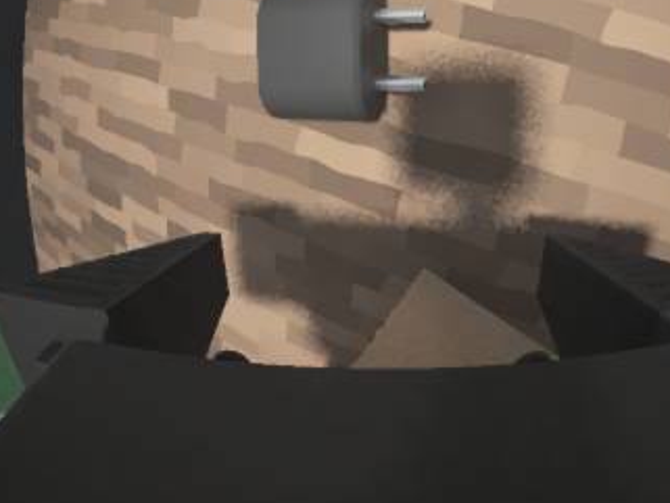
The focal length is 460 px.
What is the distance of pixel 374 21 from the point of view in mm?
113

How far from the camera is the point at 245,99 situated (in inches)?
6.22

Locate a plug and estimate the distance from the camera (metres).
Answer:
(330, 51), 0.111 metres

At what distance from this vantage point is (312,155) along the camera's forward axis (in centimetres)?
15.4

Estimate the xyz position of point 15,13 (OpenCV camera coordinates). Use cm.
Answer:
(-30.4, -19.6, 31.0)

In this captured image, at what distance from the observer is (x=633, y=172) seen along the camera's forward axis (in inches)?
4.26

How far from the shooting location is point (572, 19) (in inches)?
3.93

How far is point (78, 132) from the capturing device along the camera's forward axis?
0.712ft

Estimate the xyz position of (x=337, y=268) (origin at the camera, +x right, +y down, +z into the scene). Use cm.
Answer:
(0.1, 0.6, 16.7)

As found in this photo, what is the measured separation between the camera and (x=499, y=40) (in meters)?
0.112

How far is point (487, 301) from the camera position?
14.5 centimetres
